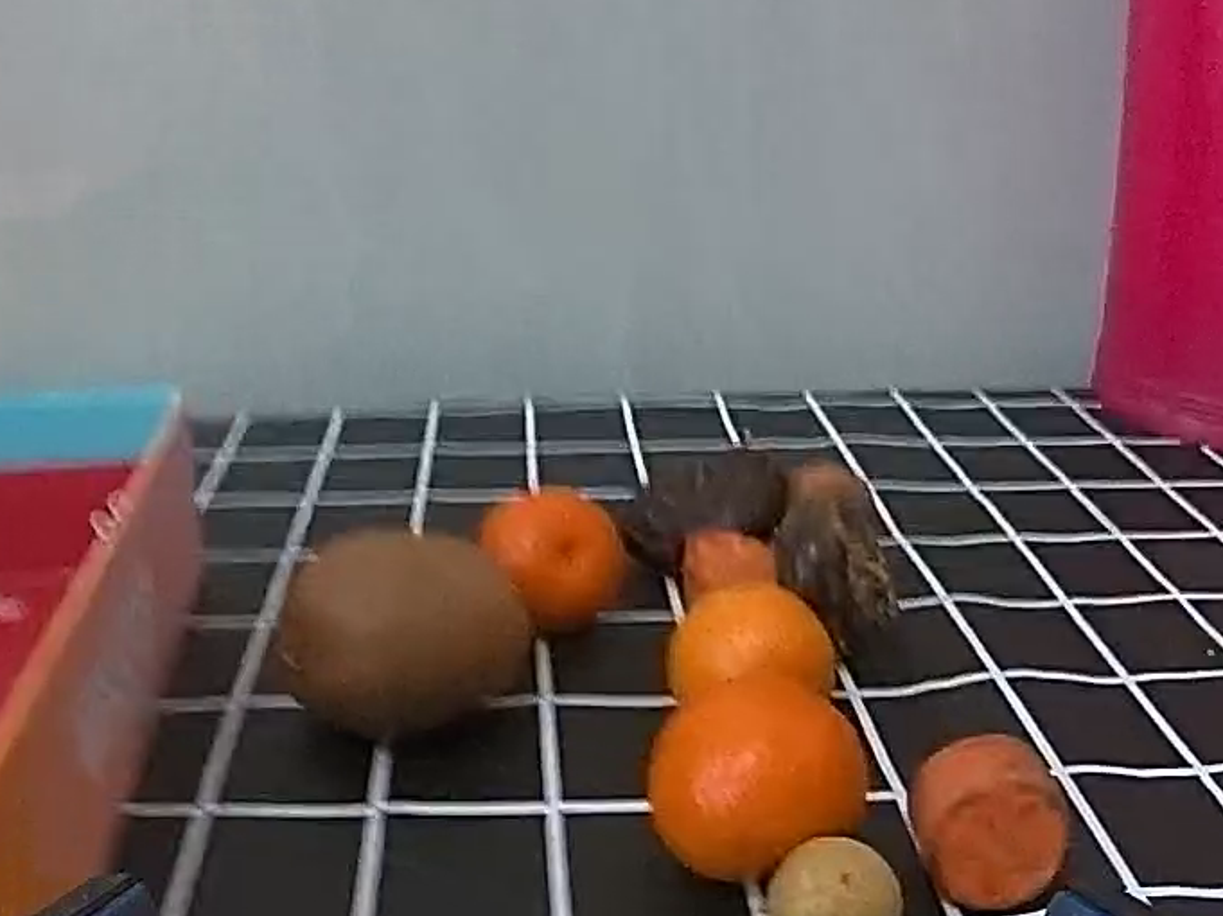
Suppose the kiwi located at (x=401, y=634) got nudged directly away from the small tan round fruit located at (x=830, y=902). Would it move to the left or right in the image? Left
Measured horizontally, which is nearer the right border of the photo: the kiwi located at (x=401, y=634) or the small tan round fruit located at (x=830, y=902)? The small tan round fruit
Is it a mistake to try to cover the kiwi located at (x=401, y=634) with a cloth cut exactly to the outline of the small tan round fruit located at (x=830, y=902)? Yes
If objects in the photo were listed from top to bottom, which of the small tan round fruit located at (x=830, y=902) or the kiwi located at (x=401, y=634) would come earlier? The kiwi
